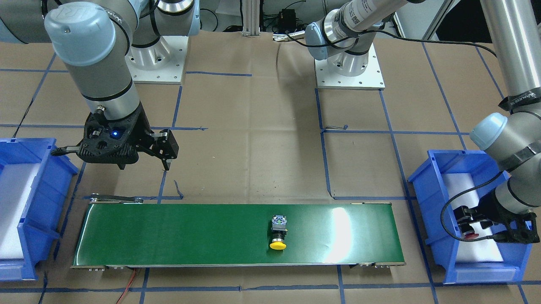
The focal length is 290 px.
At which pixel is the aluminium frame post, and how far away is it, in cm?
(250, 8), 108.9 cm
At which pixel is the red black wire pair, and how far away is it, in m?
(135, 271), 0.736 m
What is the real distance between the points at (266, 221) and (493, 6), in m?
0.68
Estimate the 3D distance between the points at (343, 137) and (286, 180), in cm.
25.5
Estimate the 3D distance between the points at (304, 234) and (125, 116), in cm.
49.5
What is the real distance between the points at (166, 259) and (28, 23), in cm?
52.3
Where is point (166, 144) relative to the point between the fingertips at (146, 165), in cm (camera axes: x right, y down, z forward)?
6.9, -4.2, -7.2
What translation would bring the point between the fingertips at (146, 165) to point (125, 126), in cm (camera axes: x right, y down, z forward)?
3.4, -6.8, -15.3
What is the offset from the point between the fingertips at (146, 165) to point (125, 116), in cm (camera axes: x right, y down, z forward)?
3.2, -8.4, -15.1
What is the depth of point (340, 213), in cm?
77.0
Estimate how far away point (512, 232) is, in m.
0.62
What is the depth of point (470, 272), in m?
0.72
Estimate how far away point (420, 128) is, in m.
1.01
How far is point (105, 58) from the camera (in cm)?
38.7
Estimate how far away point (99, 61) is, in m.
0.38
